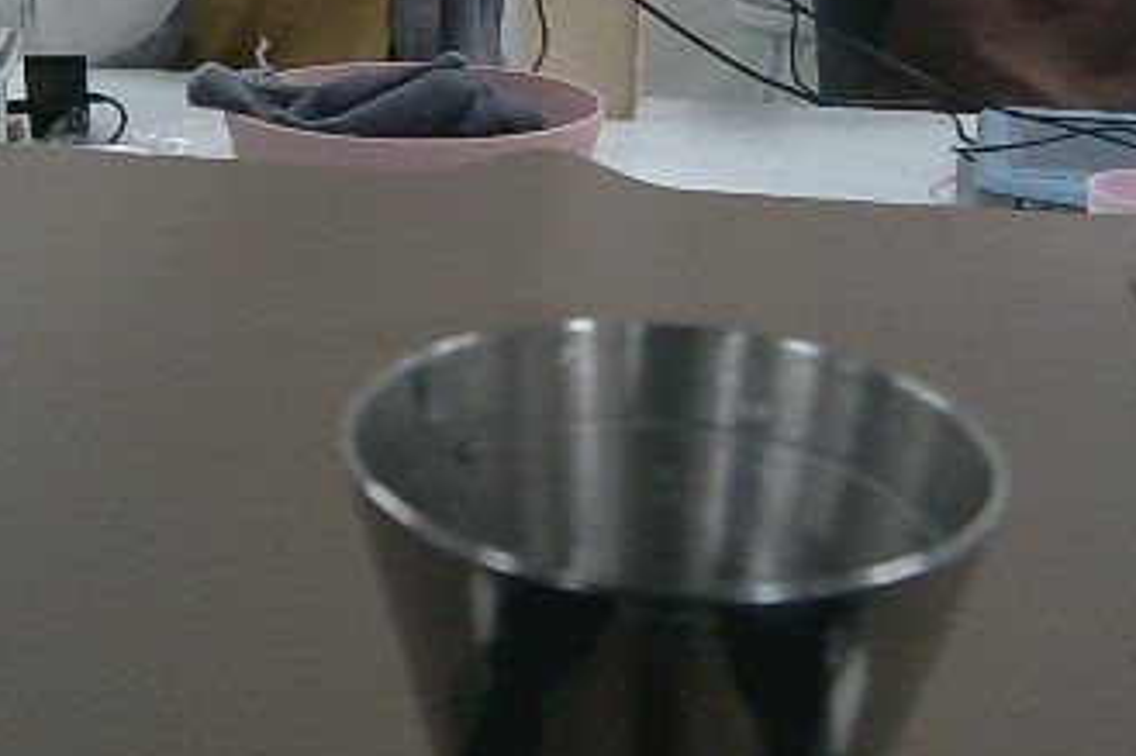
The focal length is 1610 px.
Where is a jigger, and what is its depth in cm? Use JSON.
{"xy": [675, 550], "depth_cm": 13.5}
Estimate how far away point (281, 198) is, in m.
0.612
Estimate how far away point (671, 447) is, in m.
0.136
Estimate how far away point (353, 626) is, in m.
0.310
